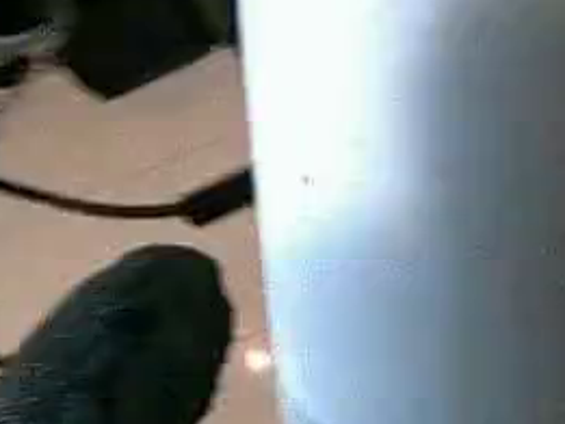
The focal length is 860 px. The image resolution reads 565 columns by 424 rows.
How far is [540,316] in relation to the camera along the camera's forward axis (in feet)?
0.21

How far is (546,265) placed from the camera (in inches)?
2.48

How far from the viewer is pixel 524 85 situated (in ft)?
0.19

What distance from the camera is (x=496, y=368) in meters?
0.07

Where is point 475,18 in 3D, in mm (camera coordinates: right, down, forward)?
(13, -13, 58)

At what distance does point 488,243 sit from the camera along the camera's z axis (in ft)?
0.21

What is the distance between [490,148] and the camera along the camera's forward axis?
0.06 metres

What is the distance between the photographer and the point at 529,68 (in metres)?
0.06

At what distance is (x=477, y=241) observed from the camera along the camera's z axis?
6.3cm

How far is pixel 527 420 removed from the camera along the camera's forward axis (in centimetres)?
6.8
